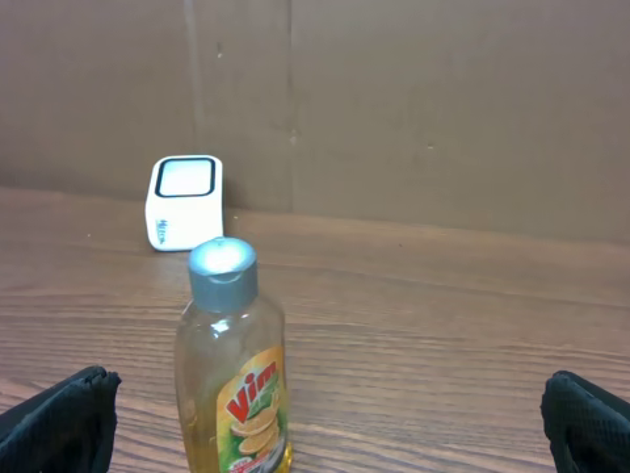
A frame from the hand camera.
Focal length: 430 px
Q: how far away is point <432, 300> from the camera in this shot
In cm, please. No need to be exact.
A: Roughly 45 centimeters.
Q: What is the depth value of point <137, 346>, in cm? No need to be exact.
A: Point <137, 346> sits about 38 centimeters away.
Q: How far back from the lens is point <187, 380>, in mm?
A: Around 210 millimeters.
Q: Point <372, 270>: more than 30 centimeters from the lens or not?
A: Yes.
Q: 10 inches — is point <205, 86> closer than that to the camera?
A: No.
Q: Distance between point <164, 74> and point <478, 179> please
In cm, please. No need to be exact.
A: Estimated: 46 centimeters.
